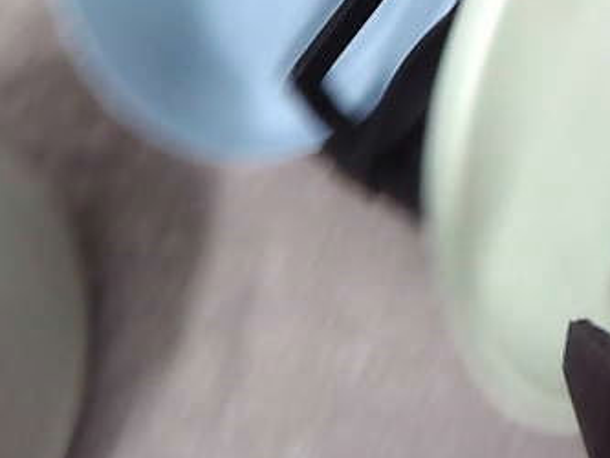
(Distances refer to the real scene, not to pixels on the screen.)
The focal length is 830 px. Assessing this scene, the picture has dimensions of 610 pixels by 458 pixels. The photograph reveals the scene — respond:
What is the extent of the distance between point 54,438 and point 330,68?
185 mm

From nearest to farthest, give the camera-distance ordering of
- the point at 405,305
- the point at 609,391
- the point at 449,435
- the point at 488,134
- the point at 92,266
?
the point at 609,391 < the point at 488,134 < the point at 449,435 < the point at 405,305 < the point at 92,266

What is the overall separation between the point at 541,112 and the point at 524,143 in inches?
0.40

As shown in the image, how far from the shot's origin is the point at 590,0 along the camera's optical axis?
0.233 metres

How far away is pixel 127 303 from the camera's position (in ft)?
1.298

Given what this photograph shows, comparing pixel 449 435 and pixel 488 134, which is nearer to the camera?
pixel 488 134

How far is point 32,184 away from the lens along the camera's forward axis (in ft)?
1.270

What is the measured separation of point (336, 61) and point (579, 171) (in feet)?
0.368

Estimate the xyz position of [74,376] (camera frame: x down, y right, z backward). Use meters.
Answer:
(0.061, -0.096, -0.349)

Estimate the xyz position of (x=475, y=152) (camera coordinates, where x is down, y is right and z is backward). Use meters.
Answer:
(-0.019, 0.043, -0.209)

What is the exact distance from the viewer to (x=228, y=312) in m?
0.378

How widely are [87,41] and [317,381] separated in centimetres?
16.9

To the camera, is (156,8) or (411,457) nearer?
(156,8)

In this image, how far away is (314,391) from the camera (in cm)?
35.4

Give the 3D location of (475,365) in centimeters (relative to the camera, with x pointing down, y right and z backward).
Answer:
(3.5, 4.4, -22.1)

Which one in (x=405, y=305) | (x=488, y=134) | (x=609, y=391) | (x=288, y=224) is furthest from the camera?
(x=288, y=224)

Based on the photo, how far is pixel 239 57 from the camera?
0.341 metres

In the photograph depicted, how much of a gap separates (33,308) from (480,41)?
0.686ft

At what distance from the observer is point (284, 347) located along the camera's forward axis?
1.194 ft

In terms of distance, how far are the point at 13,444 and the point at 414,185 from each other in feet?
0.609

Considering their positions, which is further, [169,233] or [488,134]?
[169,233]

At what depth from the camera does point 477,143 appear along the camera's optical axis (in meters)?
0.209

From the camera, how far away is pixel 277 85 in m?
0.351
